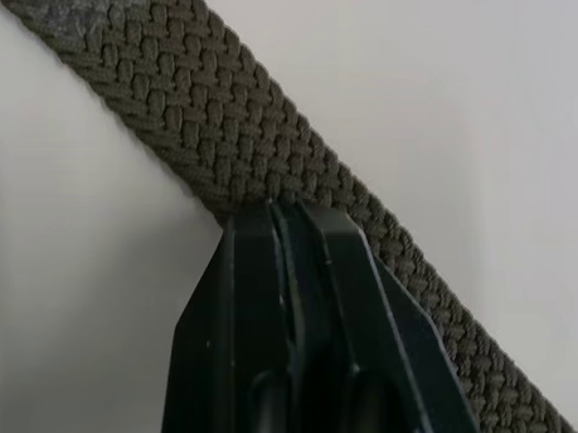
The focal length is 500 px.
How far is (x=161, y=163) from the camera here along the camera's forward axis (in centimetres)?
9.4

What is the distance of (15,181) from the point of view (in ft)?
0.286

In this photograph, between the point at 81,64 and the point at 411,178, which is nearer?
the point at 81,64

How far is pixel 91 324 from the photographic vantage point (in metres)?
0.090

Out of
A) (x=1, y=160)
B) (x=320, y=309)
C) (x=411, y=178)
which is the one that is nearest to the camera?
(x=320, y=309)

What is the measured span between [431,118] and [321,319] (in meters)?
0.073

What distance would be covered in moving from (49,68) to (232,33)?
0.035 m

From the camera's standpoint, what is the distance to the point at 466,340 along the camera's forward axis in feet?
0.330

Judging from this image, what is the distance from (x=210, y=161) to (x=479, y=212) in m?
0.068

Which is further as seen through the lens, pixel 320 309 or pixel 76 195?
pixel 76 195

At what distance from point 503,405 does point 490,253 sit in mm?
35

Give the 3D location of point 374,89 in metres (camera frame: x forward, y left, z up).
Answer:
(0.112, -0.019, 0.029)

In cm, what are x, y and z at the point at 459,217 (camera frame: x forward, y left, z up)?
(11.8, -3.9, 0.0)

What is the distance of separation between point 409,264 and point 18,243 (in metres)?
0.075

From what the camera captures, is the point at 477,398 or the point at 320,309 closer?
the point at 320,309

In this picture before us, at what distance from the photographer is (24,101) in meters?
0.088

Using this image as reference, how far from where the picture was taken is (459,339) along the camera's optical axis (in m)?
0.100

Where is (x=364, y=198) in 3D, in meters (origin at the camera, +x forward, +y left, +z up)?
(0.100, -0.015, 0.004)

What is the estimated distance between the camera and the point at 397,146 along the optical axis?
0.371 feet

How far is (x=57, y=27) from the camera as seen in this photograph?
0.278ft

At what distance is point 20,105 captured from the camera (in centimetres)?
8.7

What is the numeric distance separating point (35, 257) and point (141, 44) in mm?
44

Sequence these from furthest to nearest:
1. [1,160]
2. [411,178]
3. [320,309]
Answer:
[411,178] > [1,160] > [320,309]
